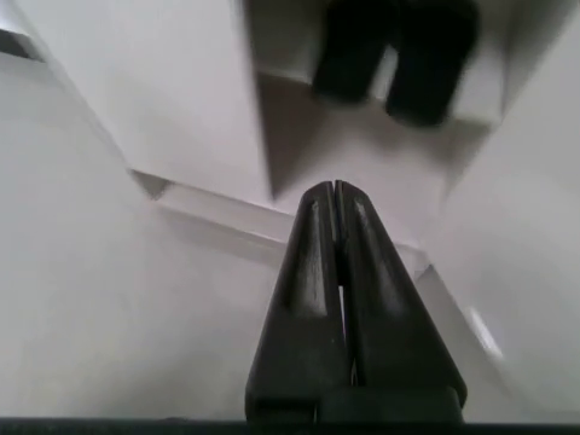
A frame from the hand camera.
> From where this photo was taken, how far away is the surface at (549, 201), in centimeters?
34.2
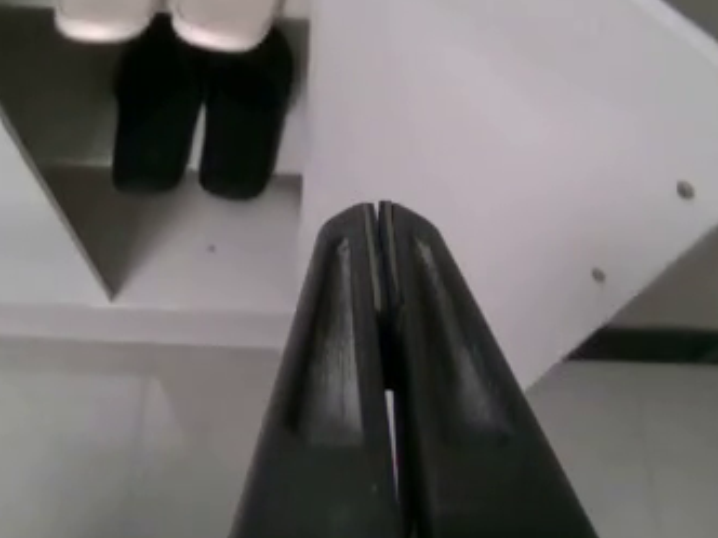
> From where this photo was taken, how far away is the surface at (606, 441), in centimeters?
112.6
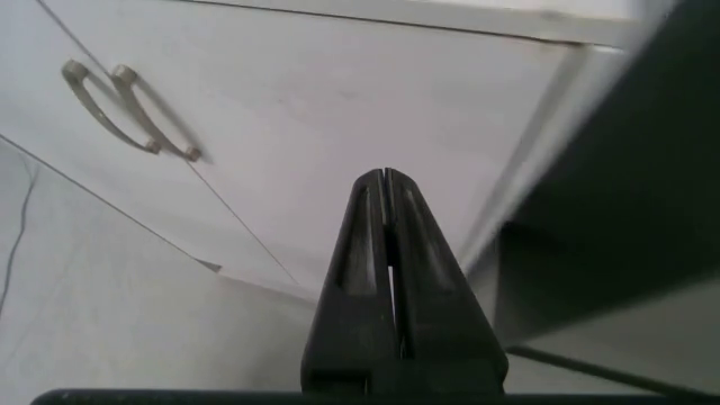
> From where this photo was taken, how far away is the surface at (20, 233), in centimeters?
125.5
